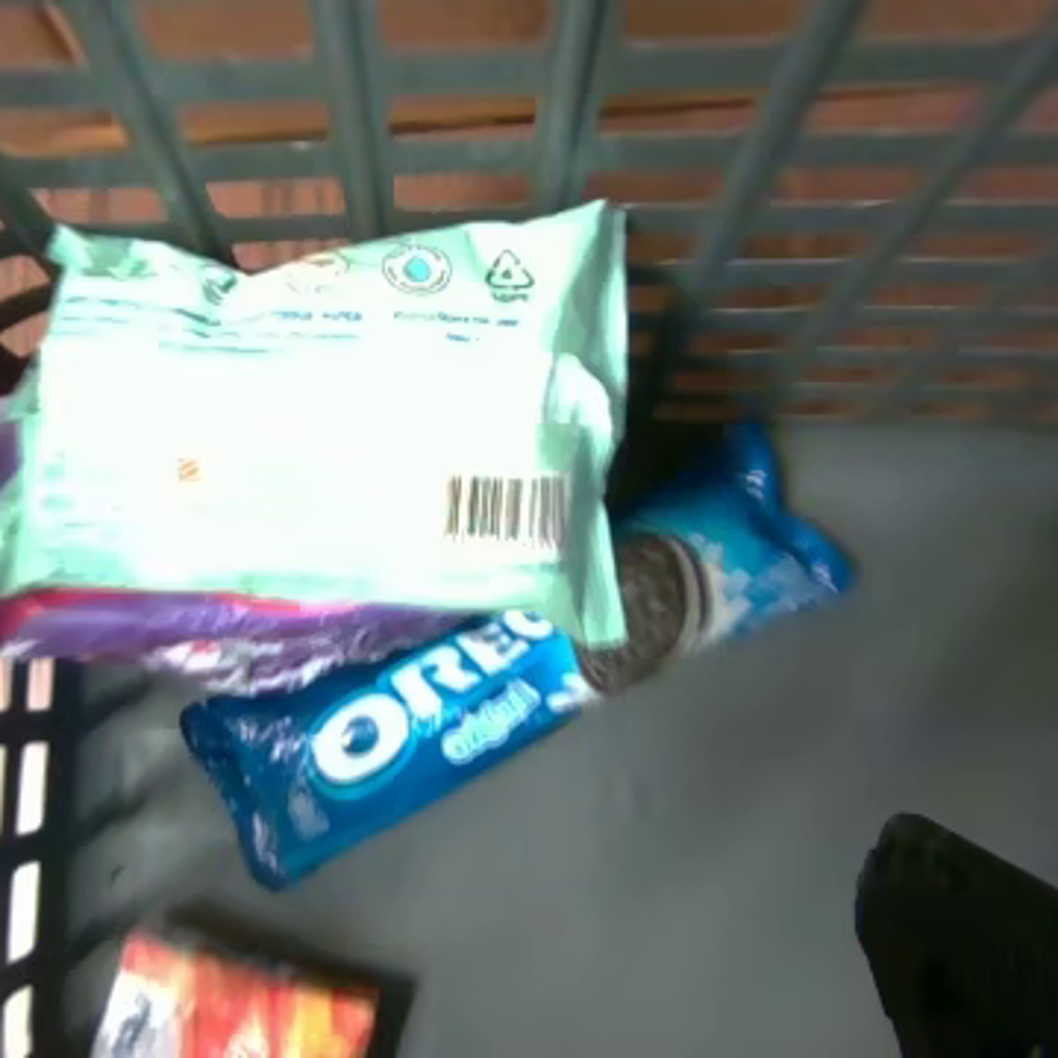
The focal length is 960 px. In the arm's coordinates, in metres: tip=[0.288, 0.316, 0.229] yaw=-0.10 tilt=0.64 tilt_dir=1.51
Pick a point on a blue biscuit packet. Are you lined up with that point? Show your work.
Blue biscuit packet: pixel (330, 759)
Going straight down, the gripper lands at: (412, 766)
Offset right in the image ≈ -0.024 m
Offset up in the image ≈ 0.002 m
Image right, in the arm's axes = (cos(yaw), sin(yaw)) = (cos(-0.10), sin(-0.10)) = (0.995, -0.100)
Image up, in the arm's axes = (-sin(yaw), cos(yaw)) = (0.100, 0.995)
Move = offset right × image right + offset up × image up = -0.024 × (0.995, -0.100) + 0.002 × (0.100, 0.995) = (-0.024, 0.004) m
Goal = tip + move = (0.288, 0.316) + (-0.024, 0.004) = (0.264, 0.320) m
Distance to move = √((-0.024)² + 0.004²) = 0.024 m
Lined up (within 0.02 m)? 0.024 ≥ 0.02, so no
